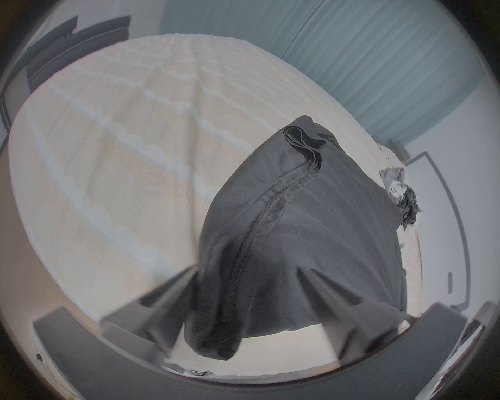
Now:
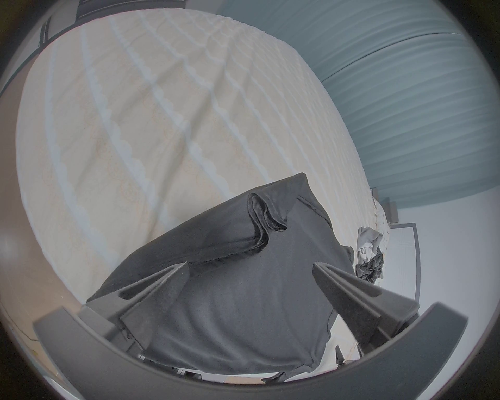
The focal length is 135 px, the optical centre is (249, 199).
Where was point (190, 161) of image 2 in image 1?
[206, 133]
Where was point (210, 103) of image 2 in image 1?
[201, 89]
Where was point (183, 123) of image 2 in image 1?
[185, 107]
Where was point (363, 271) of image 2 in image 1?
[402, 209]
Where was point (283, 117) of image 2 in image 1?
[267, 88]
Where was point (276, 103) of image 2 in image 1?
[255, 80]
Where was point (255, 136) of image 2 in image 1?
[253, 105]
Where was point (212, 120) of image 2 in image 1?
[210, 100]
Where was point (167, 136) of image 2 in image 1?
[175, 119]
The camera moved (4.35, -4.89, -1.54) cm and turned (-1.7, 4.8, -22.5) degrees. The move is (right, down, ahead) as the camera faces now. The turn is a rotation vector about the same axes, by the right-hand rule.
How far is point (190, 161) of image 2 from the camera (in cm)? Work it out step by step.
Same point in image 1: (206, 133)
Lens distortion: too large to triangulate
Depth ≈ 15.1 cm
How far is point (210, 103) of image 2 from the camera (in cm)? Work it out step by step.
Same point in image 1: (201, 89)
Lens distortion: too large to triangulate
Depth ≈ 17.5 cm
